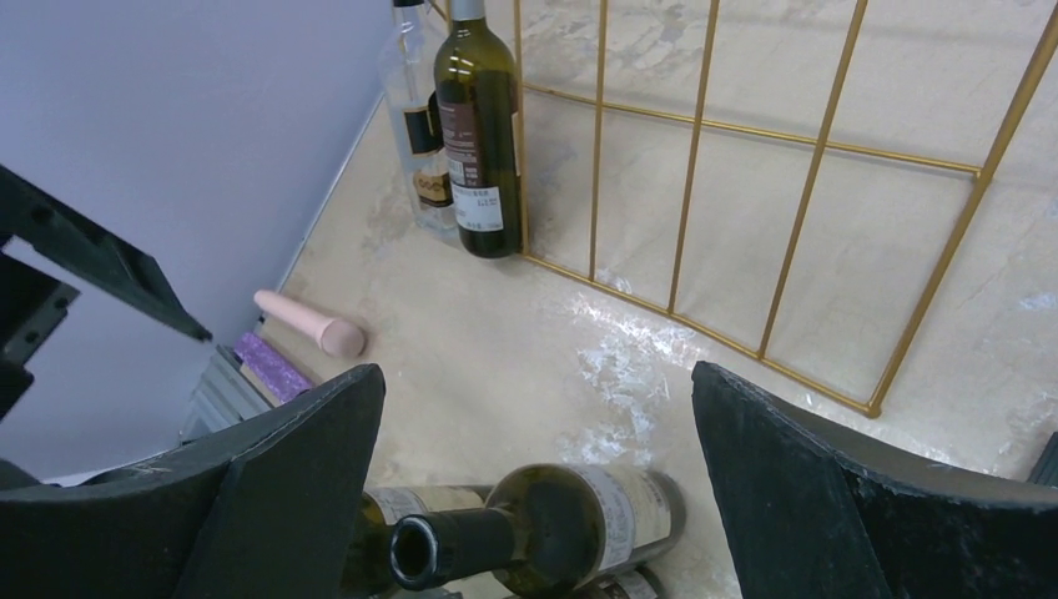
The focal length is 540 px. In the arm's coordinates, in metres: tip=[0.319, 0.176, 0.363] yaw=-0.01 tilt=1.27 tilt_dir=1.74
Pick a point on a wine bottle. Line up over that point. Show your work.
Wine bottle: at (475, 71)
Where the gripper would land: (751, 491)
Gap right in the image ≈ -0.140 m
Gap up in the image ≈ 0.330 m
Image right, in the arm's axes = (cos(yaw), sin(yaw)) = (cos(-0.01), sin(-0.01)) = (1.000, -0.010)
Image up, in the arm's axes = (-sin(yaw), cos(yaw)) = (0.010, 1.000)
Move = gap right × image right + gap up × image up = -0.140 × (1.000, -0.010) + 0.330 × (0.010, 1.000) = (-0.137, 0.331) m
New position = tip + move = (0.319, 0.176) + (-0.137, 0.331) = (0.182, 0.507) m
Distance to move = √((-0.137)² + 0.331²) = 0.358 m
Lined up already (within 0.02 m)? 0.358 ≥ 0.02, so no
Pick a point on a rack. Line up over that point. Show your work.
Rack: at (978, 174)
Where the gripper would land: (751, 491)
Gap right in the image ≈ 0.200 m
Gap up in the image ≈ 0.215 m
Image right, in the arm's axes = (cos(yaw), sin(yaw)) = (cos(-0.01), sin(-0.01)) = (1.000, -0.010)
Image up, in the arm's axes = (-sin(yaw), cos(yaw)) = (0.010, 1.000)
Move = gap right × image right + gap up × image up = 0.200 × (1.000, -0.010) + 0.215 × (0.010, 1.000) = (0.202, 0.213) m
New position = tip + move = (0.319, 0.176) + (0.202, 0.213) = (0.521, 0.389) m
Distance to move = √(0.202² + 0.213²) = 0.294 m
Lined up already (within 0.02 m)? 0.294 ≥ 0.02, so no
